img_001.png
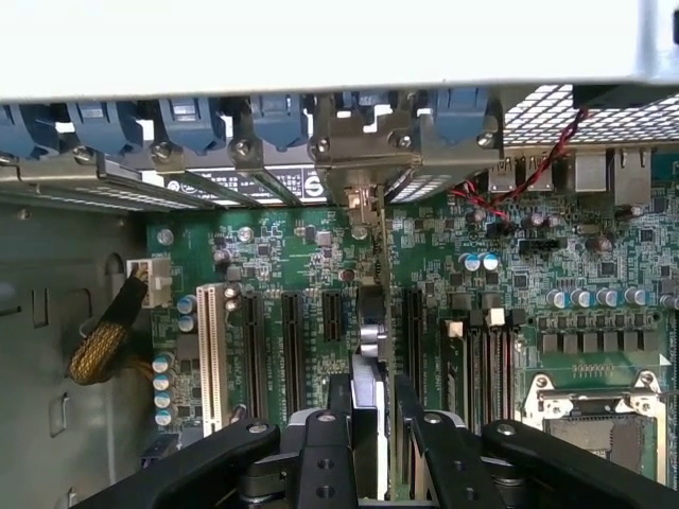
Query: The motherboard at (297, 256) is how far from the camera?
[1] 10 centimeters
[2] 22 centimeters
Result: [2]
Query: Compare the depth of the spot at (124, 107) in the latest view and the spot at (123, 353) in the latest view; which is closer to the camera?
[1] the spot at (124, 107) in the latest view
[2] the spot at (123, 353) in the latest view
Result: [1]
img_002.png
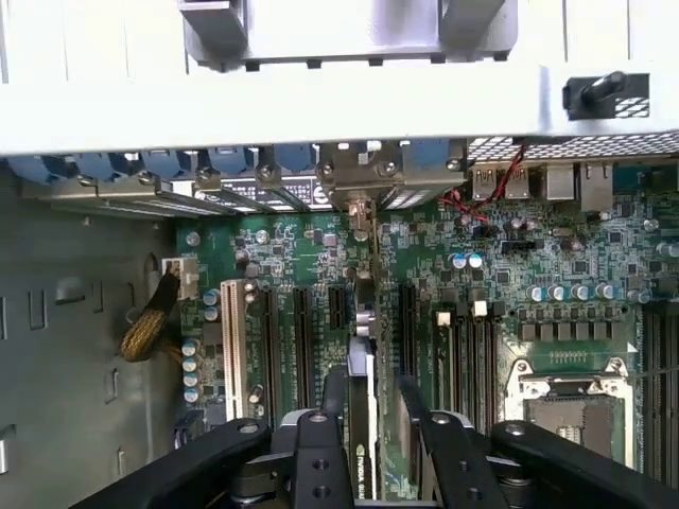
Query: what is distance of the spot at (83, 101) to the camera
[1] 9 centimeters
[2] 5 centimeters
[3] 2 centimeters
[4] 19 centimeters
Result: [1]
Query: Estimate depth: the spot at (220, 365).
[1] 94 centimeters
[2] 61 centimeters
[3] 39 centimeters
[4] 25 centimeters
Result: [4]
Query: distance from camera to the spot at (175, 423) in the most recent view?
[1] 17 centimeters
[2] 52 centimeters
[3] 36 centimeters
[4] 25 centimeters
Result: [4]
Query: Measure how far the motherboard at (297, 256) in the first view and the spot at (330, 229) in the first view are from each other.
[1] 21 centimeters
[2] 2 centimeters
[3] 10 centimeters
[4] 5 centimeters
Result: [2]
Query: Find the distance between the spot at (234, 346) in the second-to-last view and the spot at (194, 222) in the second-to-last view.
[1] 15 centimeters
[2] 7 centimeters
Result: [2]
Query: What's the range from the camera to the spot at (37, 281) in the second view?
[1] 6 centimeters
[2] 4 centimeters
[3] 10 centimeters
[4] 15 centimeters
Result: [4]
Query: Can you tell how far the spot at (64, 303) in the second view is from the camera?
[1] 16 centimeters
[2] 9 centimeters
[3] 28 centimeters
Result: [1]
